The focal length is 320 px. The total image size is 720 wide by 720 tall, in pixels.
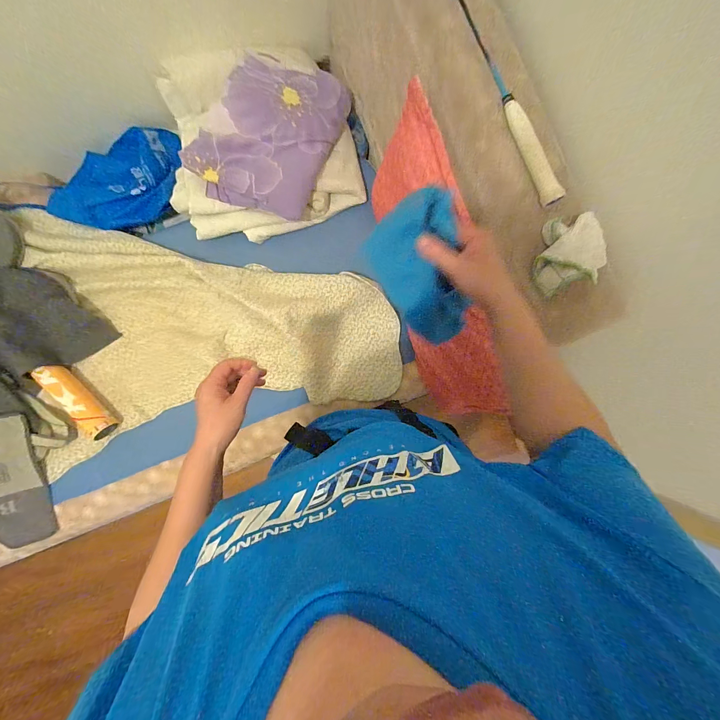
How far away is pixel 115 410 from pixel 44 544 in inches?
17.33

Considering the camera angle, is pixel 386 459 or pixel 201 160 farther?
pixel 201 160

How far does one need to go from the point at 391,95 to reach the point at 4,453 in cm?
134.2

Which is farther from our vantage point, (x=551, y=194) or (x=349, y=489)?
(x=551, y=194)

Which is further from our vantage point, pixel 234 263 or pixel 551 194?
pixel 234 263

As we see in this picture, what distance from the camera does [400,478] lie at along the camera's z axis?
264 mm

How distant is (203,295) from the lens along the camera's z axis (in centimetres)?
88.9

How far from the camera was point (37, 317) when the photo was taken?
928 millimetres

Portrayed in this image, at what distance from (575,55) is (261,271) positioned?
30.46 inches

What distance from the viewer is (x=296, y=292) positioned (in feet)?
2.853

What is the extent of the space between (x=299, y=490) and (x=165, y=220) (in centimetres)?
108.2

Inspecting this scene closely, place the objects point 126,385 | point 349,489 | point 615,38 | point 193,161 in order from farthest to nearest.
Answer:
point 126,385
point 193,161
point 615,38
point 349,489

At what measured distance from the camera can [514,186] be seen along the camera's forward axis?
55.5cm

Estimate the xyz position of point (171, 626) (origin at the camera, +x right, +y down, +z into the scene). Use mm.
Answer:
(-123, 174, 209)

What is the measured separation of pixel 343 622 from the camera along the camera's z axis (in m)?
0.164

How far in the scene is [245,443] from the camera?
91.1 cm

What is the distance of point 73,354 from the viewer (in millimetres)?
949

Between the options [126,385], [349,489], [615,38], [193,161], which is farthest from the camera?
[126,385]

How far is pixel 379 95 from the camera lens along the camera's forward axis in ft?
2.644

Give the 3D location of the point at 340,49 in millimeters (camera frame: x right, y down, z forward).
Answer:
(-52, -844, 872)

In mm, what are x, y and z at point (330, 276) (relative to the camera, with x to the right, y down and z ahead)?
(-80, -226, 865)

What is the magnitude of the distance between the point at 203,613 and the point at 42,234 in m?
1.180

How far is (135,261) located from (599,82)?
1081 mm
